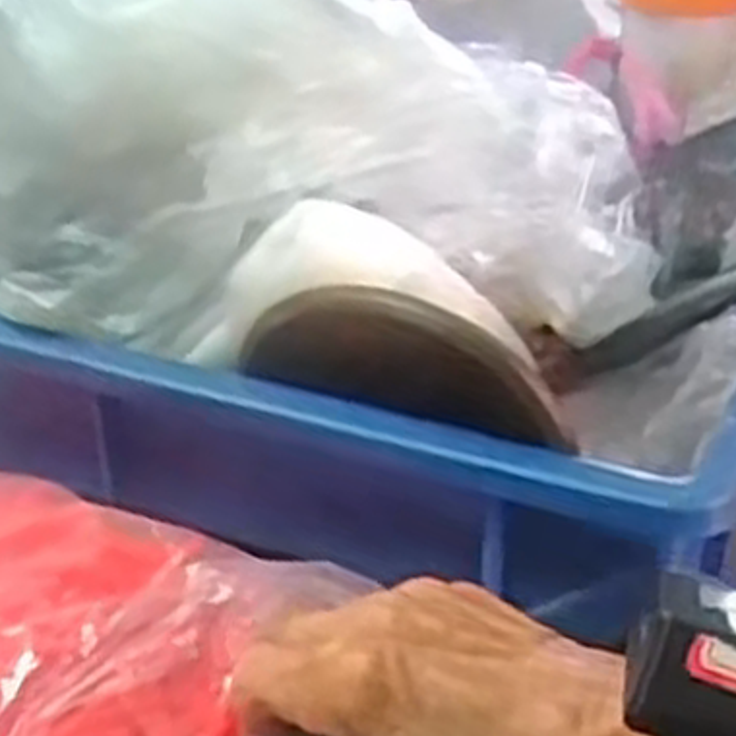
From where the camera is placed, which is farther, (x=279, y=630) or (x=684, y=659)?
(x=279, y=630)

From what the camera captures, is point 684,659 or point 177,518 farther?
point 177,518

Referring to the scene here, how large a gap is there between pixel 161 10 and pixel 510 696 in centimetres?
22.9

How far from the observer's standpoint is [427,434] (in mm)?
455

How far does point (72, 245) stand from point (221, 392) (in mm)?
83

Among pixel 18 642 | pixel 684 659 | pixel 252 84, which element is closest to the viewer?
pixel 684 659

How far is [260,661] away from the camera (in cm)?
39.7

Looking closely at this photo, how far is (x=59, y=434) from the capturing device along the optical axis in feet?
1.755

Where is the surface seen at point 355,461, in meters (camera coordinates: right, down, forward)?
(-0.004, 0.029, 0.464)

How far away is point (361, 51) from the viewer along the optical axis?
0.426 meters

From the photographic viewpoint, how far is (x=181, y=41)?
45.0 cm

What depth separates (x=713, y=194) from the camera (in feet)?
2.025

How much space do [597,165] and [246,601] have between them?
260mm

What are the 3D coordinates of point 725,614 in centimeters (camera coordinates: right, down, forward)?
(7.6, 5.3, 32.4)

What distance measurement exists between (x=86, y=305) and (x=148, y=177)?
0.050 metres

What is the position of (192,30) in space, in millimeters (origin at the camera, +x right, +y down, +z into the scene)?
(-54, -105, 446)

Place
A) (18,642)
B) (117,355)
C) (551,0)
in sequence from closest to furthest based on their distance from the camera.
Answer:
(18,642) → (117,355) → (551,0)

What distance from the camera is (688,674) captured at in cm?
32.3

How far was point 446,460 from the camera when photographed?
449mm

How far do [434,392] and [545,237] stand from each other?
0.308 feet

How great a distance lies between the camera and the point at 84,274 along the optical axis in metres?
0.514

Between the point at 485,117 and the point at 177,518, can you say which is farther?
the point at 177,518

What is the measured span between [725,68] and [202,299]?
1.321 feet
